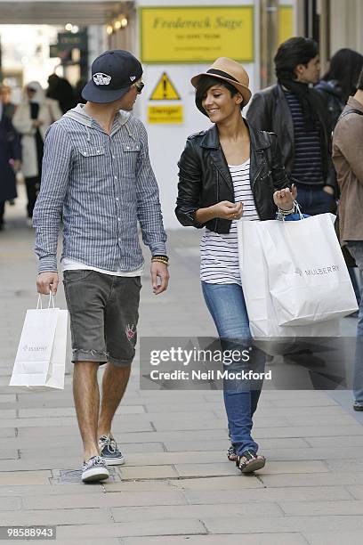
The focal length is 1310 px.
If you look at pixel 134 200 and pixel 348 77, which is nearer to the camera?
pixel 134 200

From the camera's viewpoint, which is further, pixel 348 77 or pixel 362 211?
pixel 348 77

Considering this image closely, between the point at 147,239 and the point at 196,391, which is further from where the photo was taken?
the point at 196,391

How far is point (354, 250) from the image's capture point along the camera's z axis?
22.5ft

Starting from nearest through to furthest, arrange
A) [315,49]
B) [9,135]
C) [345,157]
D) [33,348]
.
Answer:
[33,348]
[345,157]
[315,49]
[9,135]

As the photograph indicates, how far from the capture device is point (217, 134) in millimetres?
5852

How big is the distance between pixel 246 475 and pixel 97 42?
1123 inches

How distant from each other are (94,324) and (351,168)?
1.85 metres

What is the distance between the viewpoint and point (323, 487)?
542 centimetres

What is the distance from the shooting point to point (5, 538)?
470 cm

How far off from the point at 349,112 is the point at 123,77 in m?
1.57

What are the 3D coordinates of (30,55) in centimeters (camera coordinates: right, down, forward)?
(-646, -928, 5609)

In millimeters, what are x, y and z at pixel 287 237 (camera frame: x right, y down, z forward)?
(462, -153, 5695)

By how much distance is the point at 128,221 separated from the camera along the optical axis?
18.7 feet

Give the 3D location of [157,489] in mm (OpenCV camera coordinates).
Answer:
(-98, 897, 5422)

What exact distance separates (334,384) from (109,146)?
2.70 m

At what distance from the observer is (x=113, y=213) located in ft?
18.5

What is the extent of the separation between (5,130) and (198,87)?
13.0 m

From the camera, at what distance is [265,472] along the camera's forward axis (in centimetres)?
570

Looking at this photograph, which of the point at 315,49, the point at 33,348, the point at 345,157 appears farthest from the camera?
the point at 315,49

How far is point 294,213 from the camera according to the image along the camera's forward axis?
587 cm

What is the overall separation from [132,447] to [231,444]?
0.66 m

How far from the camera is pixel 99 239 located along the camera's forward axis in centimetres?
561
